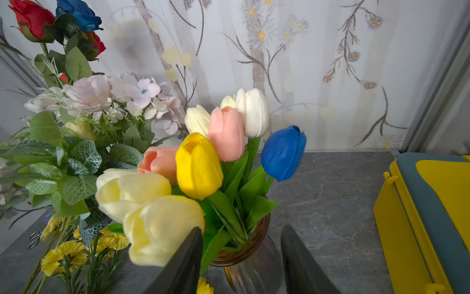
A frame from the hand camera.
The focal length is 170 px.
If the blue tulip at [284, 146] is going to bump into the bloom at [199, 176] by moving sideways, it has to move which way in the picture, left or right?
Answer:
left
If the image is rotated 180 degrees, which side of the blue tulip at [284, 146] does the bloom end up on: left or right?
Answer:
right
